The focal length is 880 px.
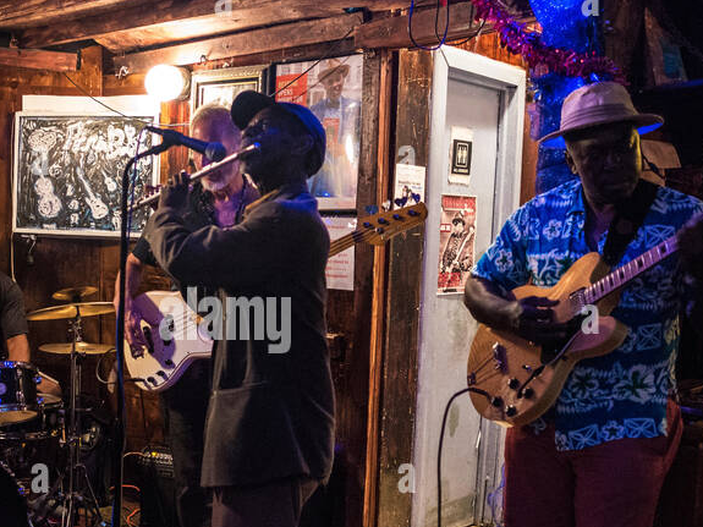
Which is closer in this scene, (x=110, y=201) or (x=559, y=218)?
(x=559, y=218)

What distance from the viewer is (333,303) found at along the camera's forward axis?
5529 mm

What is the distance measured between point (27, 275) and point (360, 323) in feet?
9.85

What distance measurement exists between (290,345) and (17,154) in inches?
178

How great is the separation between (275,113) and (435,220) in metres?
2.47

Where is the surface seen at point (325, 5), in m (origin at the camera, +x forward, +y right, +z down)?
(5.46, -0.18, -1.50)

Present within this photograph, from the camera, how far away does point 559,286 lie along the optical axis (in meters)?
3.31

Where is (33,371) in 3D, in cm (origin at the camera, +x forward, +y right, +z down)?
(482, -181, 60)

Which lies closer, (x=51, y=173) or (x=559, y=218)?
(x=559, y=218)

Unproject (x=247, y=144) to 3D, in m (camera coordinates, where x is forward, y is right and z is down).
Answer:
(3.16, -0.37, -0.41)

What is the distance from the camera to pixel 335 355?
532cm

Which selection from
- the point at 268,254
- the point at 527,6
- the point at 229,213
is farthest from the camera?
the point at 527,6

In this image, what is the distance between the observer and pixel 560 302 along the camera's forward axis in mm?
3236

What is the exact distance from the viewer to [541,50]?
494cm

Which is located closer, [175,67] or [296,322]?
[296,322]

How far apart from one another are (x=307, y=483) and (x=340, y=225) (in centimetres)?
263

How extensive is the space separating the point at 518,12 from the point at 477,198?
127 centimetres

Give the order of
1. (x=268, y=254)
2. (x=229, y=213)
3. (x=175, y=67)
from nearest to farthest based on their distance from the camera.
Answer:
1. (x=268, y=254)
2. (x=229, y=213)
3. (x=175, y=67)

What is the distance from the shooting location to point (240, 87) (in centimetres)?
612

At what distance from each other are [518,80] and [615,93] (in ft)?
10.4

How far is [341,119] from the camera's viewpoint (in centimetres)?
564

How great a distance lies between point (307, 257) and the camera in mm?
3086

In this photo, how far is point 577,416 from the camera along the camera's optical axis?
311cm
